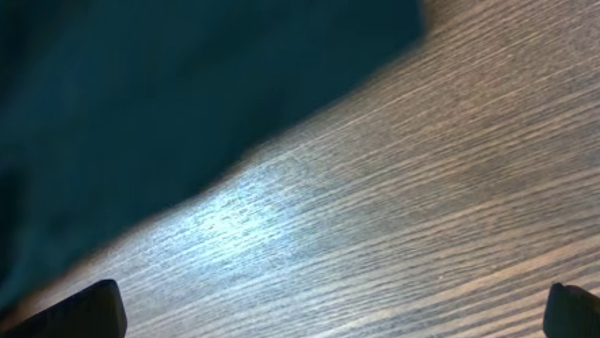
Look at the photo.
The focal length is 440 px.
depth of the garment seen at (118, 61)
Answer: around 22.9 cm
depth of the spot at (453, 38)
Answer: around 15.9 cm
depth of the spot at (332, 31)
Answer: around 18.0 cm
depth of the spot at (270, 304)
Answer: around 20.6 cm
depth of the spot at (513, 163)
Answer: around 15.4 cm
